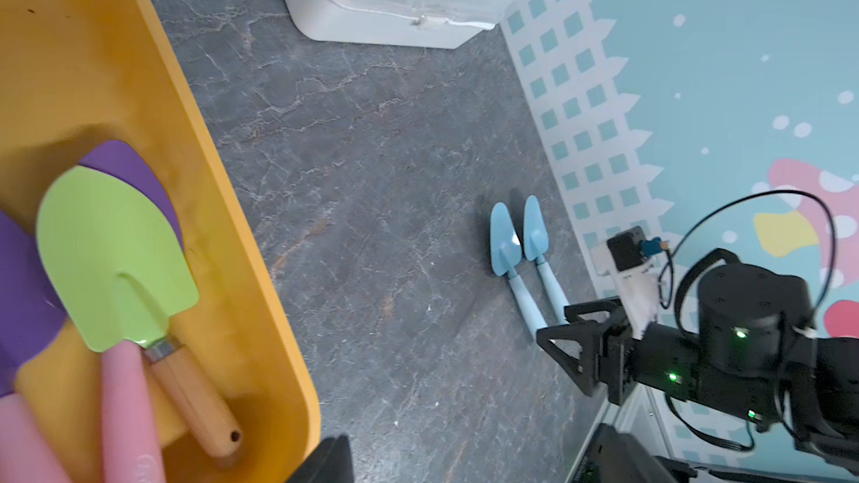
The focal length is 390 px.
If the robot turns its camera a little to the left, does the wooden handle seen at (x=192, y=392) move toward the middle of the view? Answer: yes
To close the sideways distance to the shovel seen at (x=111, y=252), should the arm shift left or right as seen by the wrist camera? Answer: left
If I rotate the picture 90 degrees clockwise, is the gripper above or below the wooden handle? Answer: below
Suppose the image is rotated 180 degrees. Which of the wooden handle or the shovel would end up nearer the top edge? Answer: the wooden handle
